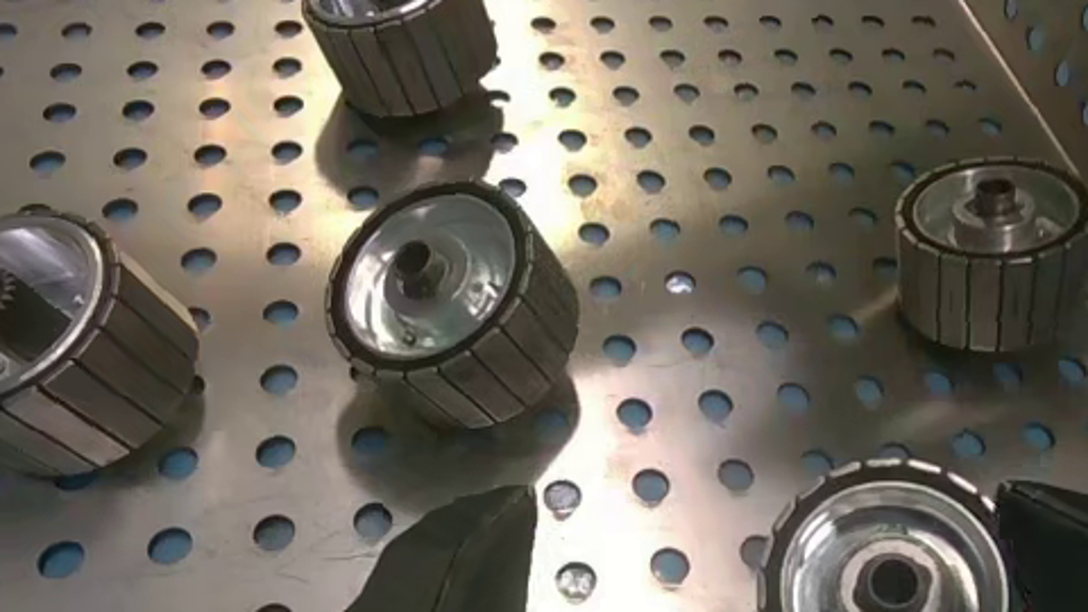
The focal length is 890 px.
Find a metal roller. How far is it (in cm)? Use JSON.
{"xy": [71, 352], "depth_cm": 12.3}
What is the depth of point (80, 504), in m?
0.137
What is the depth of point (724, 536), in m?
0.147
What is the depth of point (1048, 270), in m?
0.157
